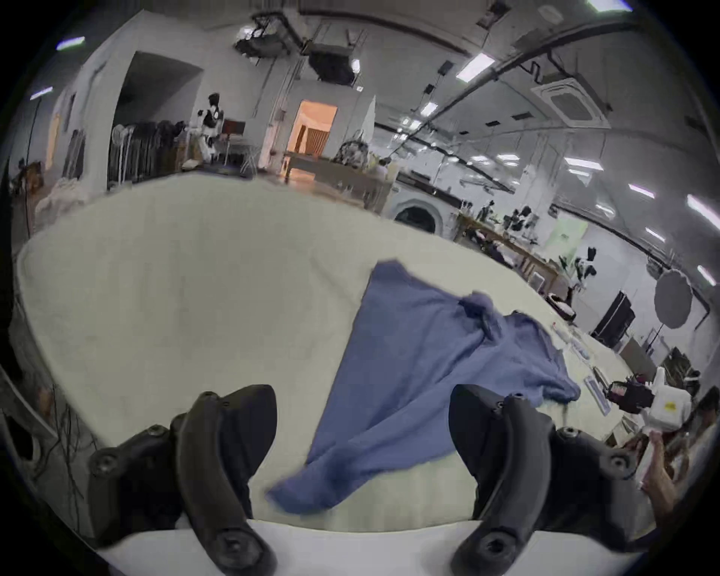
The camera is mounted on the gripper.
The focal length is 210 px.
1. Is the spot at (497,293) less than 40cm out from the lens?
no
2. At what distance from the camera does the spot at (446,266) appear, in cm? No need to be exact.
71cm or so.
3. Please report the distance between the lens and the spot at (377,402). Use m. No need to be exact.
I'd say 0.22m.
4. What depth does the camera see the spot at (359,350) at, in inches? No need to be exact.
About 11in.
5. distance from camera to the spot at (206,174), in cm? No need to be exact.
That's 73cm.
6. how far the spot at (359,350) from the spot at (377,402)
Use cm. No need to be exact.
Best guess: 7cm.
